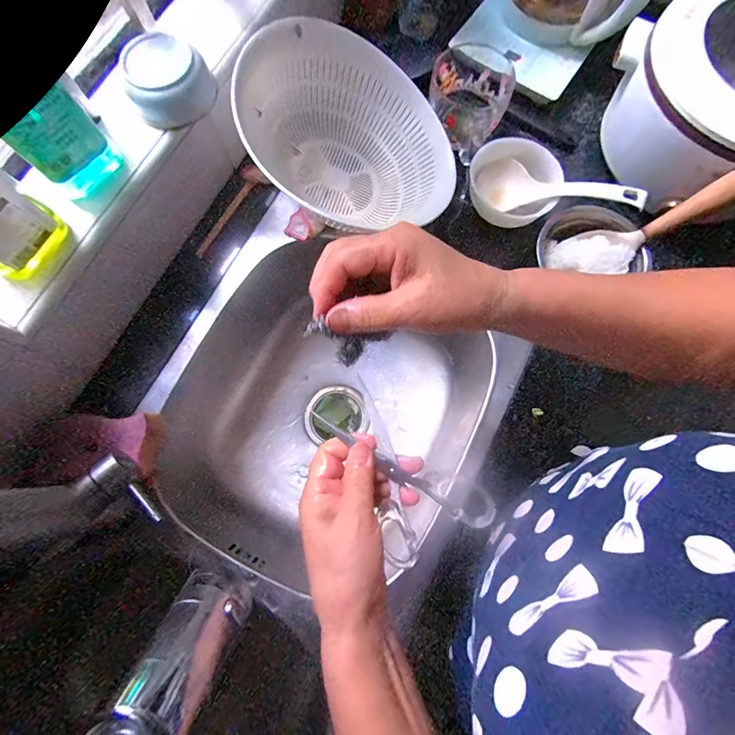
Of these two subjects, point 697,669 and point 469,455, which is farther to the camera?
point 469,455

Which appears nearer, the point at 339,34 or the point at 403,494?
the point at 403,494

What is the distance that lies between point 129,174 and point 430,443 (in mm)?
537

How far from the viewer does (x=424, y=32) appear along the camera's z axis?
599mm

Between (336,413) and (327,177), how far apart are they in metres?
0.36

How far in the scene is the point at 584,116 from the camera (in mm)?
551

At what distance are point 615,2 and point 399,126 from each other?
315 millimetres

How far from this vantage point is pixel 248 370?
0.59 meters

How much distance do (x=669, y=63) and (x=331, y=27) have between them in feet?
1.37

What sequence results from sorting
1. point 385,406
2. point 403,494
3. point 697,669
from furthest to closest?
point 385,406 > point 403,494 > point 697,669

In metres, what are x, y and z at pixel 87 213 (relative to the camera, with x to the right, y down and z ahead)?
(-0.308, -0.169, 0.417)

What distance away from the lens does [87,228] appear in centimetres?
41.7

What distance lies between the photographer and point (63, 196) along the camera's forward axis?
1.333ft

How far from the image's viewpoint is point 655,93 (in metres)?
0.43

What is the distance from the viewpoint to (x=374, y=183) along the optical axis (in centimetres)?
53.2

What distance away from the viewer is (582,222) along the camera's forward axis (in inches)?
19.29

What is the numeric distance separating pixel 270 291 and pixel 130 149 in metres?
0.23

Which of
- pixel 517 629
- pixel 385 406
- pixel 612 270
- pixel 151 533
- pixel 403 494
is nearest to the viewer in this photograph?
pixel 517 629

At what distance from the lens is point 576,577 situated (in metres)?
0.23

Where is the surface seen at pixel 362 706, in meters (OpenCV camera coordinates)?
(-0.003, 0.201, 0.226)

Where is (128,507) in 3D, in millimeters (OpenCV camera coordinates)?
(-245, 144, 390)

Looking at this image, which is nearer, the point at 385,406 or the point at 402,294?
the point at 402,294

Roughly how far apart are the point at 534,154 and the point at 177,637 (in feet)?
2.17
